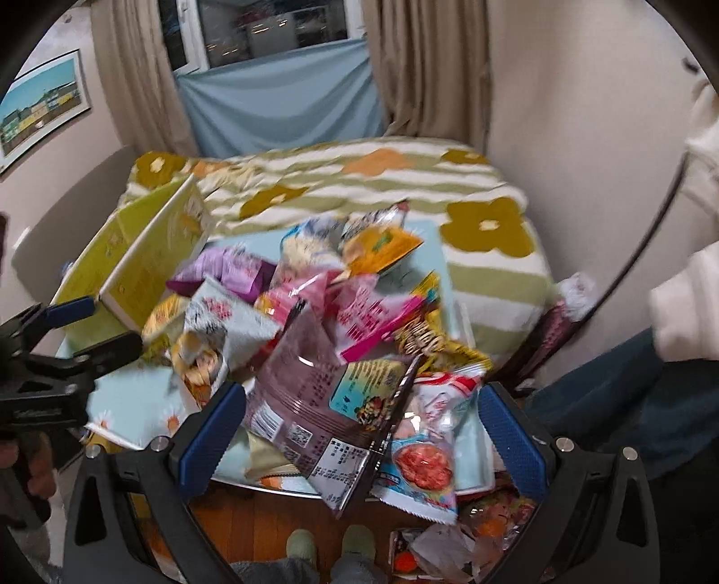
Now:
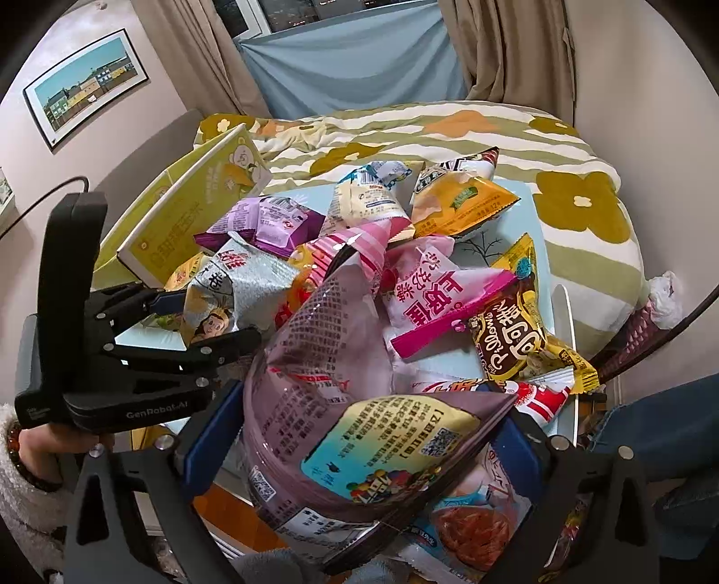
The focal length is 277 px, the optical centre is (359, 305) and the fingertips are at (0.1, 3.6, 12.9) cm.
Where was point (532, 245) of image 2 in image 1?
[438, 278]
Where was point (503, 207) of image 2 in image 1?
[411, 249]
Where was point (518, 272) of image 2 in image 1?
[428, 298]
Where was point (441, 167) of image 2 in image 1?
[363, 220]
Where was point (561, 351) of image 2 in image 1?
[457, 348]
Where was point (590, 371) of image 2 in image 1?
[483, 359]
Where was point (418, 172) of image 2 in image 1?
[345, 223]
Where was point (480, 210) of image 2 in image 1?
[394, 252]
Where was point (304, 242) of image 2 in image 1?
[263, 288]
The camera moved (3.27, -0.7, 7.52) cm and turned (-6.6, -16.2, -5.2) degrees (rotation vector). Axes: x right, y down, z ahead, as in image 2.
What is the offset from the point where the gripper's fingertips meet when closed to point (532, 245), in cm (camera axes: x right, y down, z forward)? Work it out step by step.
Match in image 1: (438, 278)
Lens distortion: too large to triangulate
Depth by eye ≈ 16.3 cm
Right of the camera ≈ 12.2 cm
Down from the camera ≈ -4.2 cm
Offset = (right, down, depth) - fingertips = (12.2, -4.2, 16.3) - (0.1, 3.6, 12.9) = (12.1, -7.8, 3.4) cm
Is that point where the fingertips would close? no
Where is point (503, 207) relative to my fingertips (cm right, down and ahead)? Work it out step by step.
Match in image 1: (411, 249)
Lens distortion: too large to triangulate
Depth by eye ≈ 19.7 cm
Right of the camera ≈ 12.0 cm
Down from the camera ≈ -8.1 cm
Offset = (right, down, depth) - fingertips = (12.0, -8.1, 19.7) - (0.1, 3.6, 12.9) = (11.9, -11.7, 6.8) cm
Is that point where the fingertips would close? no
